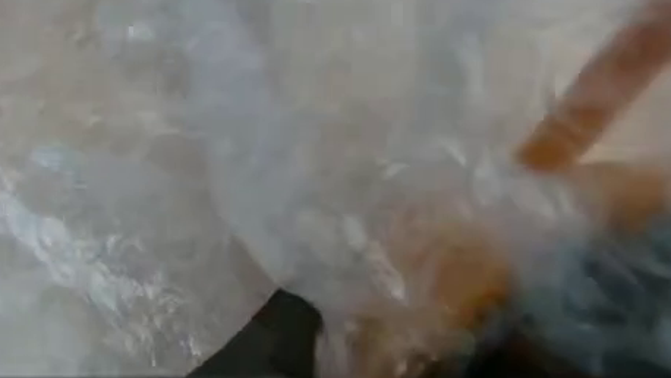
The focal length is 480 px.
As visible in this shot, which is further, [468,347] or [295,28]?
[295,28]

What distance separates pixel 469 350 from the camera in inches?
2.62

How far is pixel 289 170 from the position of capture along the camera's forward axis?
134mm

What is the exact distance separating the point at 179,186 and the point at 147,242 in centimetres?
1.8

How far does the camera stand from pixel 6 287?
122mm

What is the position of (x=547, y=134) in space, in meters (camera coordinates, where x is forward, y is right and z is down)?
(0.151, 0.065, -0.017)

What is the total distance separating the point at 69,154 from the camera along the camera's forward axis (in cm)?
12.8

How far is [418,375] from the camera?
0.206 ft

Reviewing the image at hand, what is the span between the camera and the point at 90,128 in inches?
5.07

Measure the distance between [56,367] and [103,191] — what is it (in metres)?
0.049

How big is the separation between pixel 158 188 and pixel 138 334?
4.0cm

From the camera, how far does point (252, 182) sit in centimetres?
13.2

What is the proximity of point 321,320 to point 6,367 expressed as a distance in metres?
0.099

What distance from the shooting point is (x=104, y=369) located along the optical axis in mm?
120

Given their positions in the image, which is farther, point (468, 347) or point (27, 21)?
point (27, 21)

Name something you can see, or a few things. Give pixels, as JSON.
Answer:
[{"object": "orange mug", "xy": [621, 65]}]

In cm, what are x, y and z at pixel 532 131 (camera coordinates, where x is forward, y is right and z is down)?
(15.1, 6.0, -1.8)
